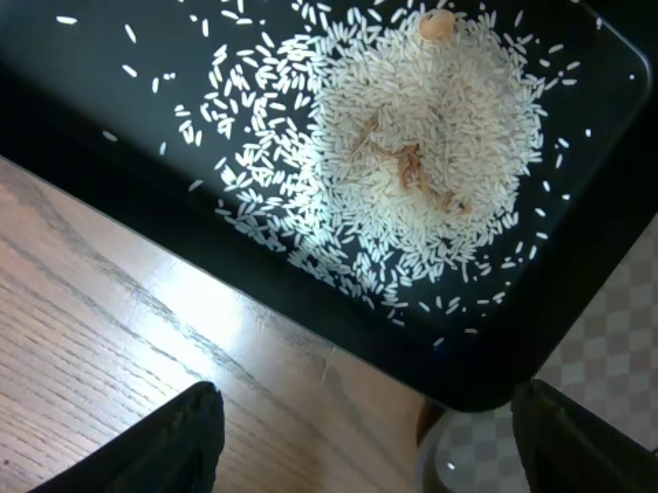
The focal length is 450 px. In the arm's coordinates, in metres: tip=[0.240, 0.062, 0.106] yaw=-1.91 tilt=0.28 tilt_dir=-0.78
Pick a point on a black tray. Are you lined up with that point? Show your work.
Black tray: pixel (30, 110)
Where the gripper would land: (333, 269)
Error right in the picture ~ -0.123 m
Error up in the picture ~ 0.069 m
Picture right, in the arm's axes = (cos(yaw), sin(yaw)) = (cos(-1.91), sin(-1.91)) = (-0.333, -0.943)
Picture up, in the arm's axes = (-sin(yaw), cos(yaw)) = (0.943, -0.333)
Move = error right * picture right + error up * picture up = -0.123 * (-0.333, -0.943) + 0.069 * (0.943, -0.333) = (0.106, 0.093) m
New position = tip + move = (0.240, 0.062) + (0.106, 0.093) = (0.346, 0.155) m
Distance to move = sqrt(0.106**2 + 0.093**2) = 0.141 m
Lined up (within 0.02 m)? 0.141 >= 0.02, so no
